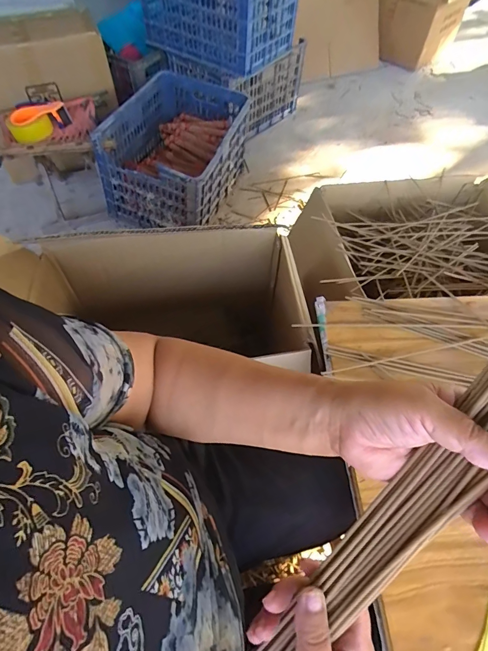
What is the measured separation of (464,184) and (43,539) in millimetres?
966

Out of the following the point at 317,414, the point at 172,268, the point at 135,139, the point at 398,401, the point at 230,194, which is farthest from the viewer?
the point at 230,194

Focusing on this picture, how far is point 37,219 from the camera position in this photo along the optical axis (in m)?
1.226

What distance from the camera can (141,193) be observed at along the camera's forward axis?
105.7 cm

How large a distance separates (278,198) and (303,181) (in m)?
0.123

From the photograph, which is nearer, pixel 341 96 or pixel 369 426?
pixel 369 426

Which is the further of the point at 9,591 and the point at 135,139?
the point at 135,139

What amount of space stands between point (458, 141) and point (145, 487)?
1796 millimetres

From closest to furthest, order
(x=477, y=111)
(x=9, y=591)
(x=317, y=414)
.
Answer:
(x=9, y=591)
(x=317, y=414)
(x=477, y=111)

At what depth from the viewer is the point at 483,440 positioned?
0.658ft

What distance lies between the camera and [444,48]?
190.8 cm

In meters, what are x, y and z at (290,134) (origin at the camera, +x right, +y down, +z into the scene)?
(0.190, -0.778, 1.469)

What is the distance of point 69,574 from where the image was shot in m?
0.163

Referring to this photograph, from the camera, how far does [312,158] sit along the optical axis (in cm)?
140.0

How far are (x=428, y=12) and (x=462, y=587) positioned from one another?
211.7 cm

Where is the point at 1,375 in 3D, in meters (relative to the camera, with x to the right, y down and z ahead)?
(-0.117, 0.024, 0.174)

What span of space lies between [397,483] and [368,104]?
1.829 m

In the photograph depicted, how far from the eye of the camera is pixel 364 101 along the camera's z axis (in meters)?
1.625

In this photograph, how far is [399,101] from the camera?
1.627m

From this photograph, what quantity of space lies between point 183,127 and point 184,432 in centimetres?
114.0

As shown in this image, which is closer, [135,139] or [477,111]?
[135,139]

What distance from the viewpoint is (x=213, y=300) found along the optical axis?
2.632 feet

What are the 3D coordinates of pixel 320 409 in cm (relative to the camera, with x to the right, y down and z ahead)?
(5.4, 6.0, 25.7)
